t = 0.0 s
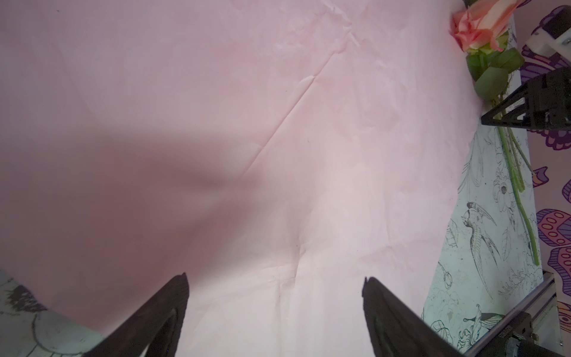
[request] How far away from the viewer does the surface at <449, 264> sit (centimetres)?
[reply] 27.0 centimeters
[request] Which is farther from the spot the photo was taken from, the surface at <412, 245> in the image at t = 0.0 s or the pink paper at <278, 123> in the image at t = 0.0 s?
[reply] The surface at <412, 245> in the image at t = 0.0 s
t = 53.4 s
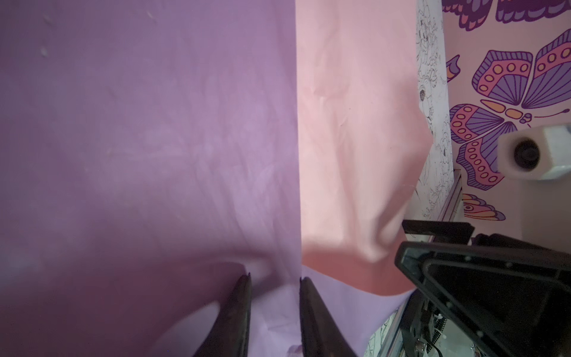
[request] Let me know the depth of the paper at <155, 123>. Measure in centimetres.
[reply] 6.8 centimeters
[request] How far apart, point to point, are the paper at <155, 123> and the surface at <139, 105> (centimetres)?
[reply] 0.7 centimeters
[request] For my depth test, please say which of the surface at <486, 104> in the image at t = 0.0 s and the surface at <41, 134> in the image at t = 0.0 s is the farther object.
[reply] The surface at <486, 104> in the image at t = 0.0 s
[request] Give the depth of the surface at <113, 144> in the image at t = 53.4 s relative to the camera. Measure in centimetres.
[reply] 6.2 centimeters
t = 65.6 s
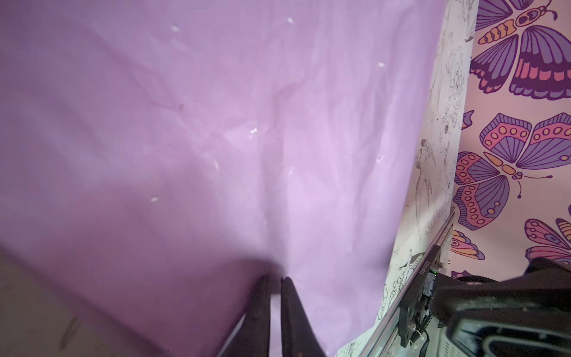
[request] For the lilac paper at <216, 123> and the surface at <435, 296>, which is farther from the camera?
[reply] The surface at <435, 296>
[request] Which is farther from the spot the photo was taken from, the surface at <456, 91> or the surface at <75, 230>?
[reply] The surface at <456, 91>
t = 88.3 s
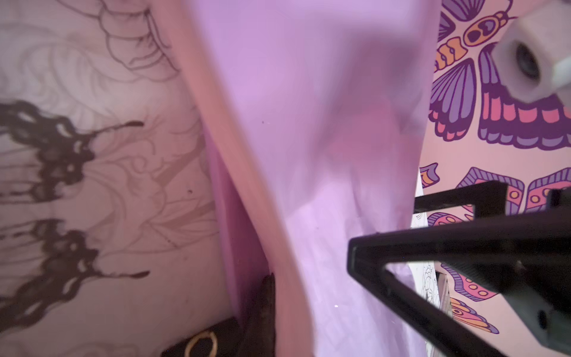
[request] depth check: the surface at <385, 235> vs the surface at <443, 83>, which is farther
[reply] The surface at <443, 83>
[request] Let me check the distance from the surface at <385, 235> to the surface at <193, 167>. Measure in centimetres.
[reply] 7.8 centimeters
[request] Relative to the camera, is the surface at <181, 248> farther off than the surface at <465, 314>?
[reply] No
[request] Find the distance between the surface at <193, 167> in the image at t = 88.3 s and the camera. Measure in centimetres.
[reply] 7.7 centimeters
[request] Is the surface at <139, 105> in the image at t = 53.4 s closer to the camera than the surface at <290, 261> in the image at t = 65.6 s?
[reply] Yes
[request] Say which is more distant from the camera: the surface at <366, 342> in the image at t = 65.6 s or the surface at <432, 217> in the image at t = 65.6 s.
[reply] The surface at <432, 217> in the image at t = 65.6 s
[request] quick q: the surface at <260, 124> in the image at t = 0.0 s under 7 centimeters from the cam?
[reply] No
